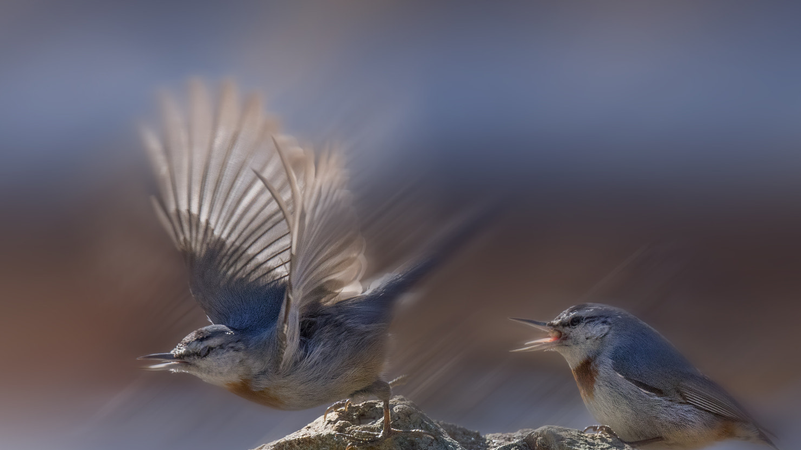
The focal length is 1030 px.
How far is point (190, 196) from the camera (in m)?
0.408
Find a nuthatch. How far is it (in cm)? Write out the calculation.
Position in the image: (271, 261)
Edges: (191, 88), (368, 441)
Size in pixels = sqrt((368 - 191)^2 + (441 - 88)^2) = 395 px
True size ≈ 14.4 cm
Distance = focal length * true size / size in pixels = 1030 * 14.4 / 395 = 37.5 cm
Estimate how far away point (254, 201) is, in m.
0.403
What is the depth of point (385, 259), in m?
0.407
